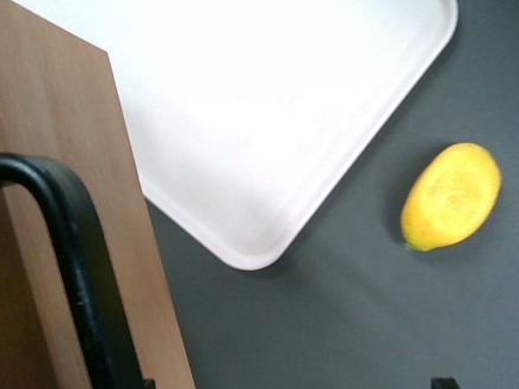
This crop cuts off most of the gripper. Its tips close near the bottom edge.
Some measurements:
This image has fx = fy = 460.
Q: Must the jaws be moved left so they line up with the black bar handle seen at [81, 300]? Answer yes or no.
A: Yes.
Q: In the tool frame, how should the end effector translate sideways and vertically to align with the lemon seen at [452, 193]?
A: Move 10.0cm right and 5.6cm up.
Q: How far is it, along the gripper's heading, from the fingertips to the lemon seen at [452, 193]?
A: Looks like 16.8cm.
